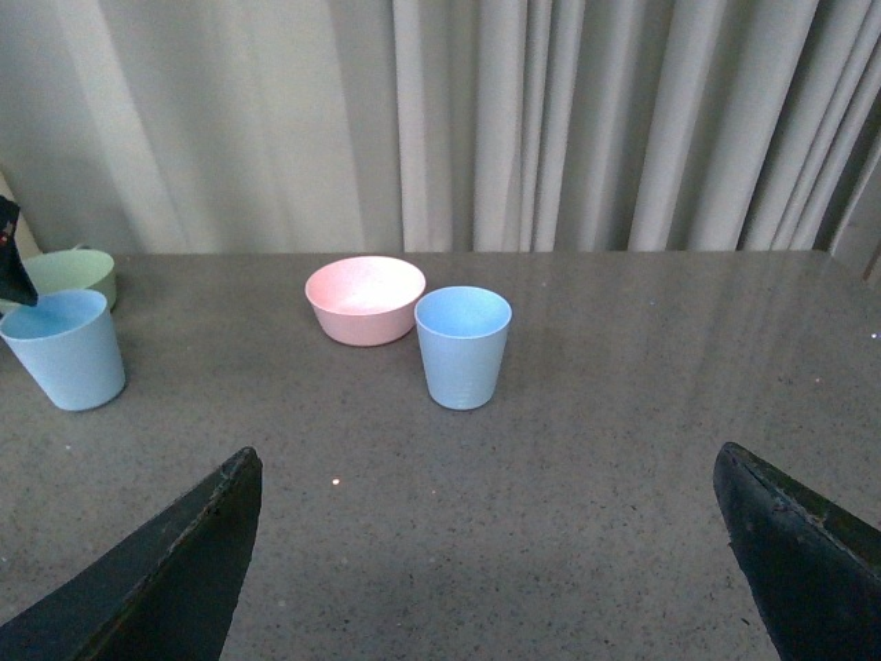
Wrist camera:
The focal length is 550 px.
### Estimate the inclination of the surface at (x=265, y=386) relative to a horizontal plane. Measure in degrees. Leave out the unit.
0

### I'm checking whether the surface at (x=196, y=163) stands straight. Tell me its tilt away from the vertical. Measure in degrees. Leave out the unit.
6

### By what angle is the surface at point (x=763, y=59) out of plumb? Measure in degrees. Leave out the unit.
6

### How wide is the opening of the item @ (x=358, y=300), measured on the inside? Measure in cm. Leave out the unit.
11.3

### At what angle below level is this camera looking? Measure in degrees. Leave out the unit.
33

